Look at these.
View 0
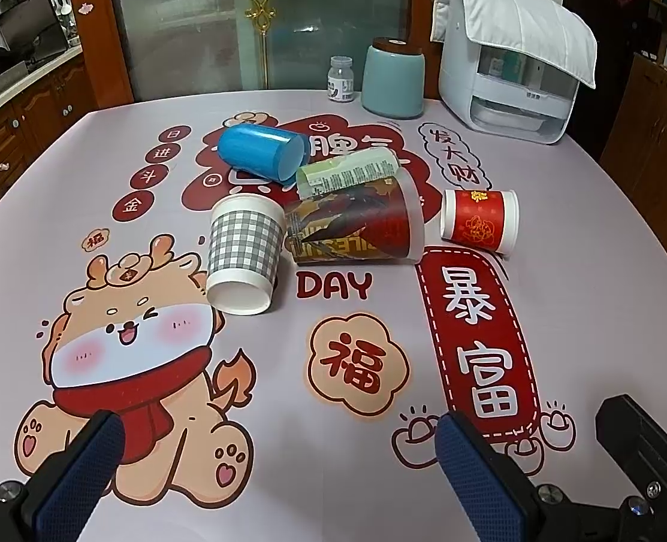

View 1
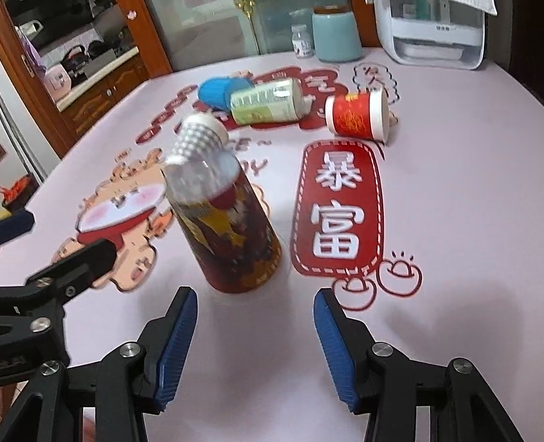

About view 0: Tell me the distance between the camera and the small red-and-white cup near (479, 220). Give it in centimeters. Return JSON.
{"result_cm": 35.4}
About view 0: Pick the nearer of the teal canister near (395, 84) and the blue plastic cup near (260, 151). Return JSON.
{"result": "blue plastic cup"}
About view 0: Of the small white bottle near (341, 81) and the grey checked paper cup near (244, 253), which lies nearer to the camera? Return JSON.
{"result": "grey checked paper cup"}
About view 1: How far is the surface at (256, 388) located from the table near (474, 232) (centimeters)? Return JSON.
{"result_cm": 25.7}
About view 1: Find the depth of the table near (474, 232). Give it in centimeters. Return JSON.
{"result_cm": 24.2}
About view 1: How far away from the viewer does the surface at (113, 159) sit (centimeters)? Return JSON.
{"result_cm": 49.6}
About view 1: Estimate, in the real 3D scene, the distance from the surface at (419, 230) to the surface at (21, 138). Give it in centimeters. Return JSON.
{"result_cm": 184.1}
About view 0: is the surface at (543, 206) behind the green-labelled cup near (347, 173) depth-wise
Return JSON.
{"result": true}
